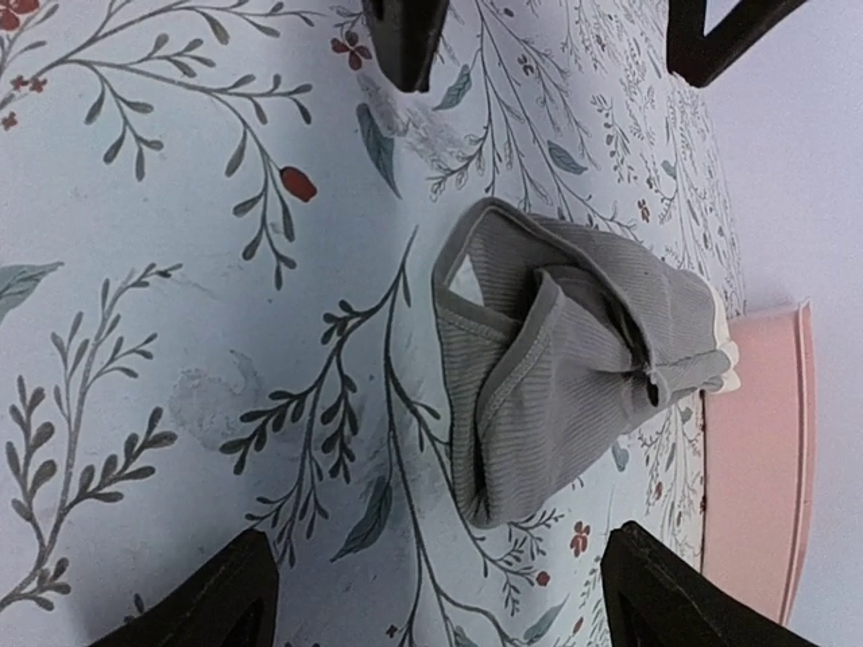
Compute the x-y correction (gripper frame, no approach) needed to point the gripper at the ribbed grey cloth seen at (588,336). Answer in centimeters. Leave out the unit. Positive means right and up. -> (5.0, 2.0)
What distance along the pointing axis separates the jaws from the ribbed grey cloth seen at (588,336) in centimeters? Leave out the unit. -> 6.7
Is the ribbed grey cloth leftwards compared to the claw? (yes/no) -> no
